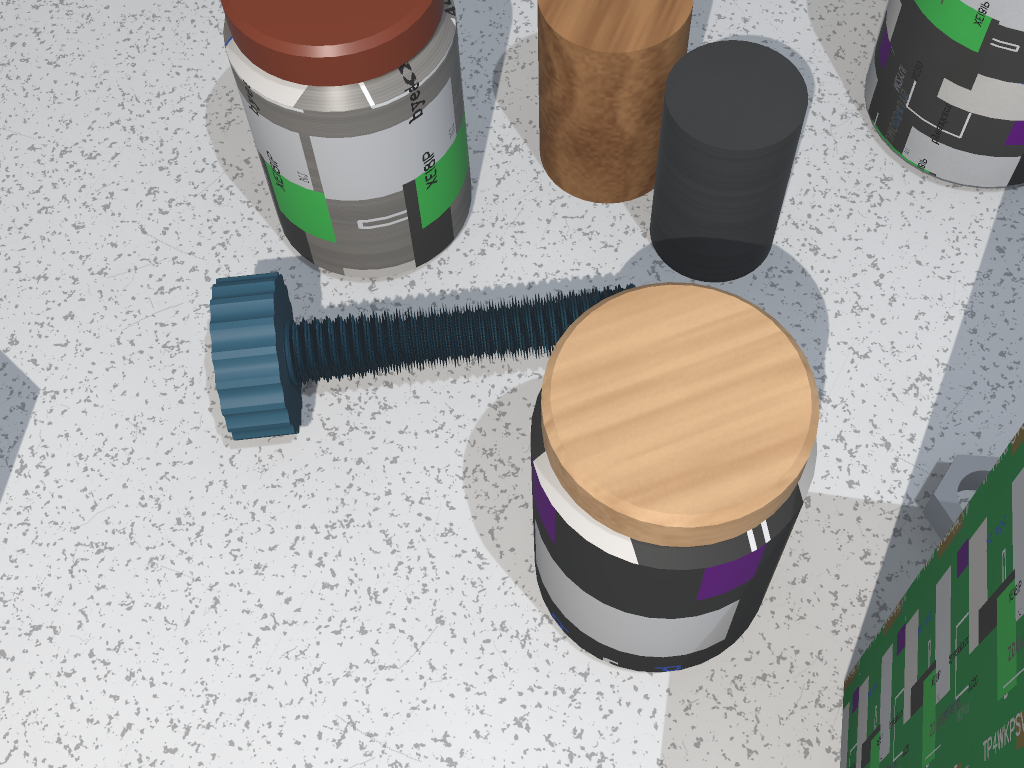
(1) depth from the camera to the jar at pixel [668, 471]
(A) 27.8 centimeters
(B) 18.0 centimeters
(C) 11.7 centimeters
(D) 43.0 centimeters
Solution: A
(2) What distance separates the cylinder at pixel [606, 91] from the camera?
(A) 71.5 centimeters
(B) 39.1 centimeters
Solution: B
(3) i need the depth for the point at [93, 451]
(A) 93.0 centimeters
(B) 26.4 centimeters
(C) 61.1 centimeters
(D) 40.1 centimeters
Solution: D
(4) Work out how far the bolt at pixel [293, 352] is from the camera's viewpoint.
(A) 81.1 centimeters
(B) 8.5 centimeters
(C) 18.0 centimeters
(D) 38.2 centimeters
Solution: D
